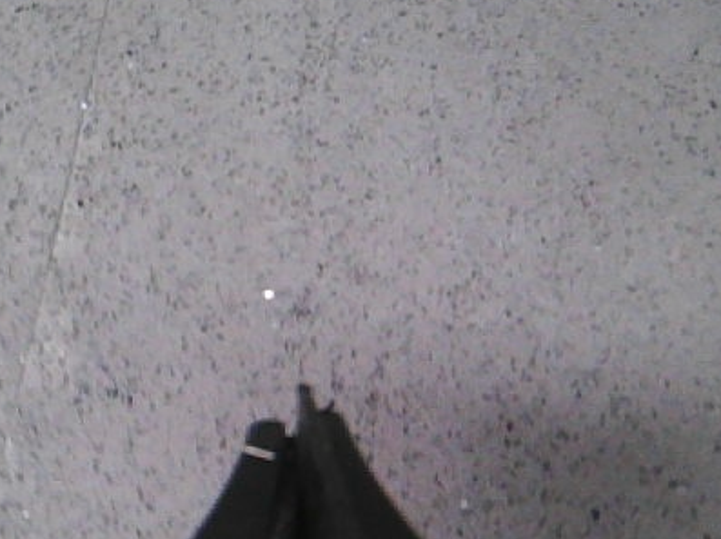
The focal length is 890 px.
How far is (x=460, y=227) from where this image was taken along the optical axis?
0.297m

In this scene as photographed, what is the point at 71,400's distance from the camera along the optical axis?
0.270 metres

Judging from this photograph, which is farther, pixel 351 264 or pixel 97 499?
pixel 351 264

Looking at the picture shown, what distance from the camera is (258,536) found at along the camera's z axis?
3.32 inches

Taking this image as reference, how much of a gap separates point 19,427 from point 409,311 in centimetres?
12.5

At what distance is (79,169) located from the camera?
29.6cm

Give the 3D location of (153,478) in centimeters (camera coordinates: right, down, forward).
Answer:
(-6.1, 6.2, 26.3)

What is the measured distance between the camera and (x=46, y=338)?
0.276 meters

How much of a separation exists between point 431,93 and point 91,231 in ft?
0.413

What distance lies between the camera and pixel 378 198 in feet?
0.980

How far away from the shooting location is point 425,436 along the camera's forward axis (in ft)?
0.895

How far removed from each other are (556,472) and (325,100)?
14.3 cm

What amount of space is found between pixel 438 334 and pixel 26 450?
5.14 inches

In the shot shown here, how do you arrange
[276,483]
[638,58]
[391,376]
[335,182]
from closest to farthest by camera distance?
[276,483] < [391,376] < [335,182] < [638,58]

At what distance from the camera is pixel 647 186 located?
0.305 meters

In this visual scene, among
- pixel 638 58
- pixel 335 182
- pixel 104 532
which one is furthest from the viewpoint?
pixel 638 58

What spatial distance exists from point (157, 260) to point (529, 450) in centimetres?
13.0

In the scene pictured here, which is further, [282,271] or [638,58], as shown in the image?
[638,58]

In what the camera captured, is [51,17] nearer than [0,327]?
No

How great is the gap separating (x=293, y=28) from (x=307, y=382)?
0.426 ft

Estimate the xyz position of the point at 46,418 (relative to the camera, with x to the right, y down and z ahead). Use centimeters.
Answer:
(-9.6, 4.5, 26.8)

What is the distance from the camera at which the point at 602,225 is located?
300mm

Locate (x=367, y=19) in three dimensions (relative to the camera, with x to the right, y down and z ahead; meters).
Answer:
(0.003, -0.091, 0.323)
